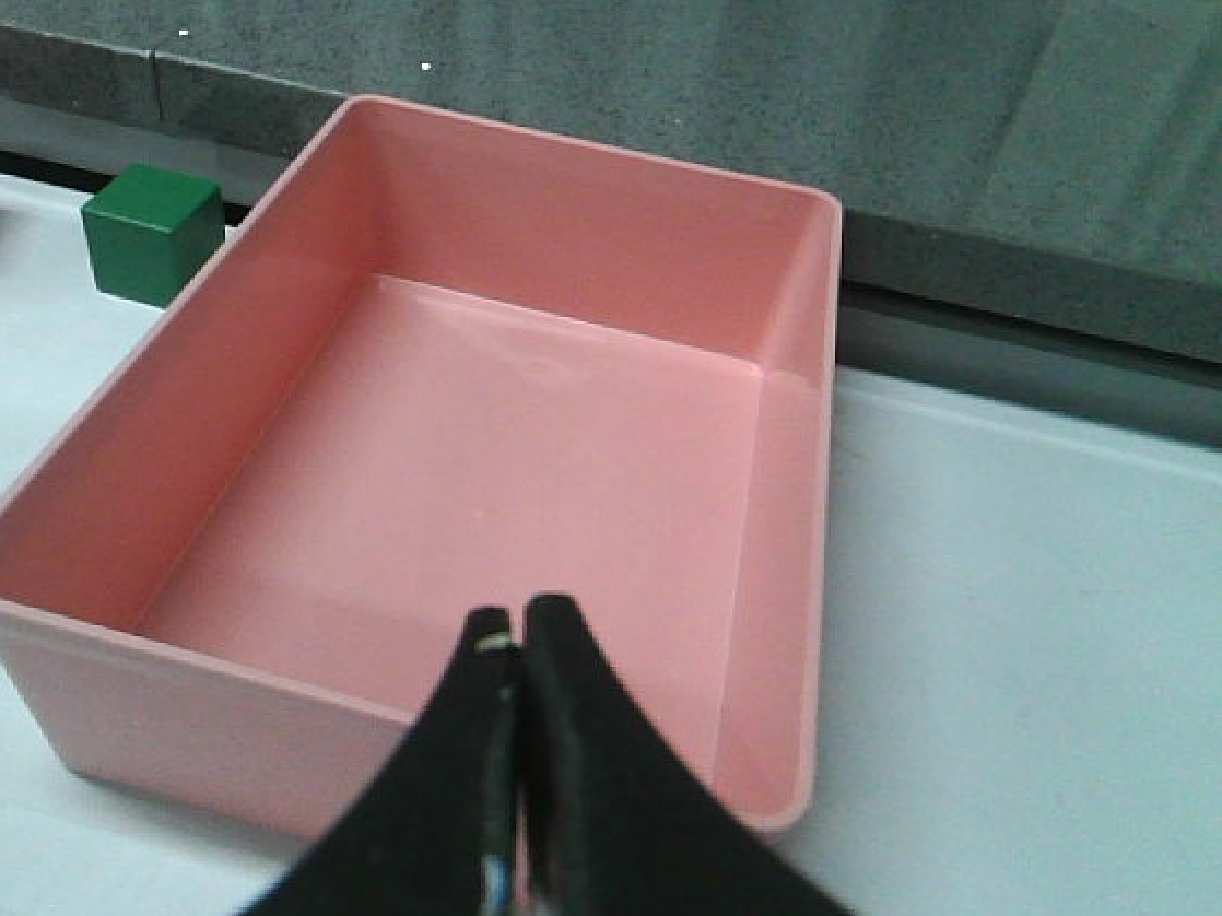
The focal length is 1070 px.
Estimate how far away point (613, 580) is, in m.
0.443
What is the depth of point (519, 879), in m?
0.146
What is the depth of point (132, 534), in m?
0.387
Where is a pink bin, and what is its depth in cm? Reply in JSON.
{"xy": [490, 361], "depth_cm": 53.9}
